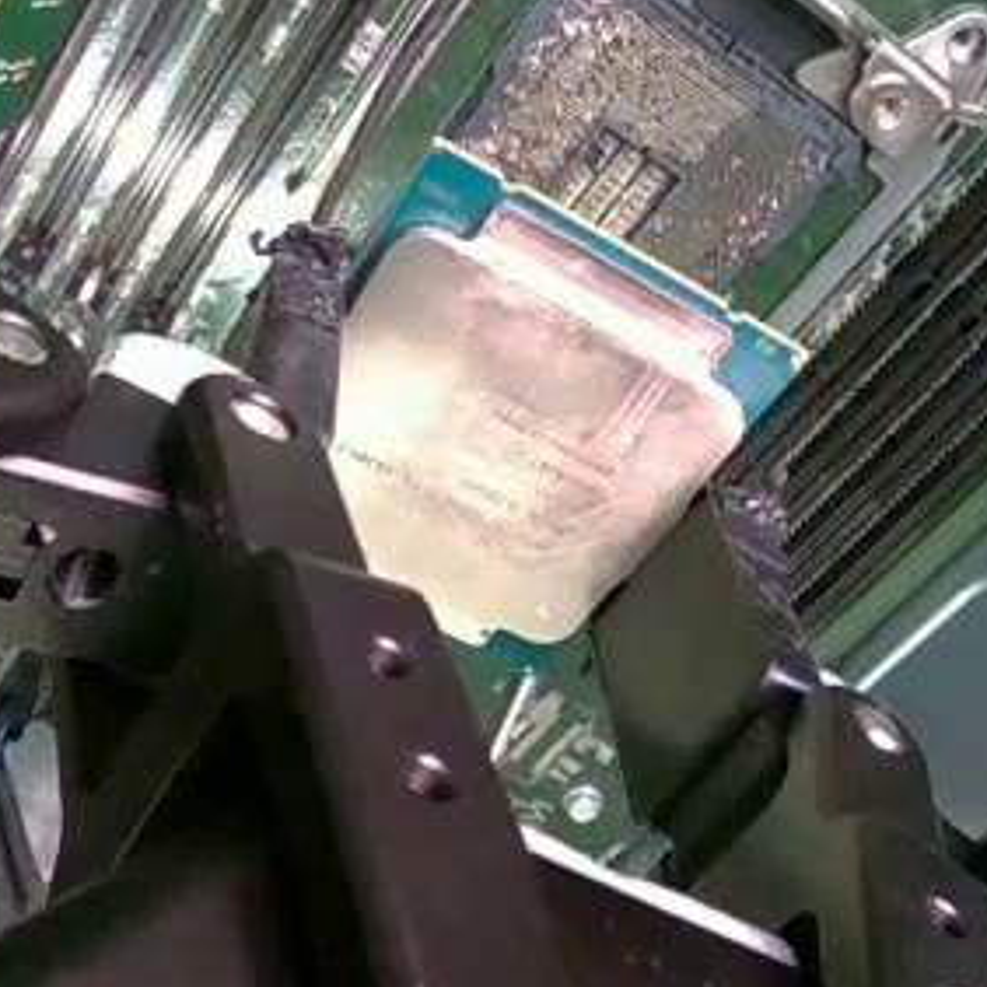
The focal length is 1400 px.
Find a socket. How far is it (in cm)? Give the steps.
Location: (677, 96)
Edges: (515, 27), (796, 229)
Size in pixels = sqrt((796 - 515)^2 + (229 - 27)^2) = 346 px
Real size ≈ 5.2 cm
Distance from the camera = focal length * real size / size in pixels = 1400 * 5.2 / 346 = 21.0 cm
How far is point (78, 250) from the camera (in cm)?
20.9
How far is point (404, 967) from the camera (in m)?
0.065
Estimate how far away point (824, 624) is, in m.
0.246
